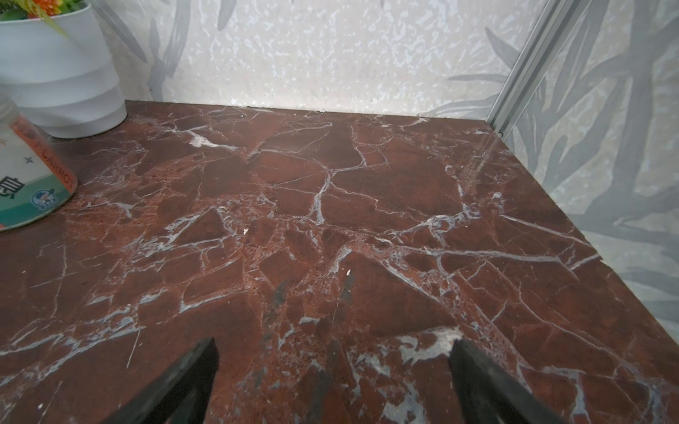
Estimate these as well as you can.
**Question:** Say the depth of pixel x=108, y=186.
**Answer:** 25.3 centimetres

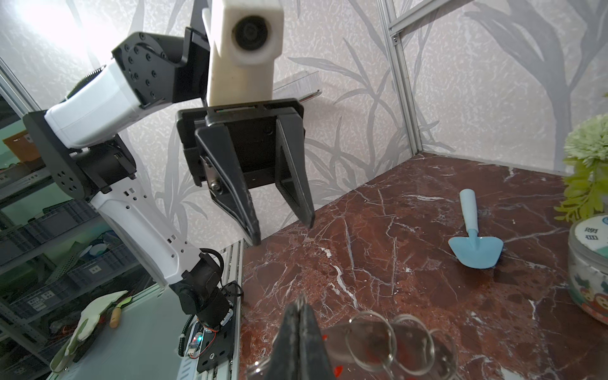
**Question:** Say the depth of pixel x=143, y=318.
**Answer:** 62.5 centimetres

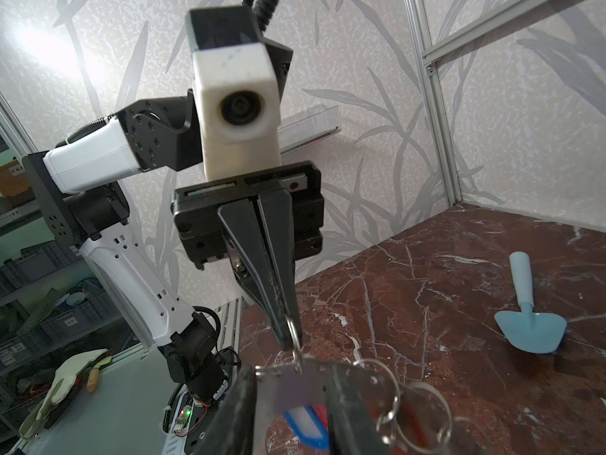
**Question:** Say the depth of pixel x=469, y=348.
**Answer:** 38.2 centimetres

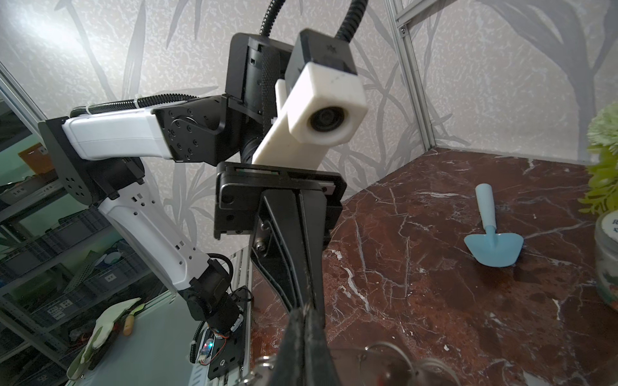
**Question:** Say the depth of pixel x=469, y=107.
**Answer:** 60.9 centimetres

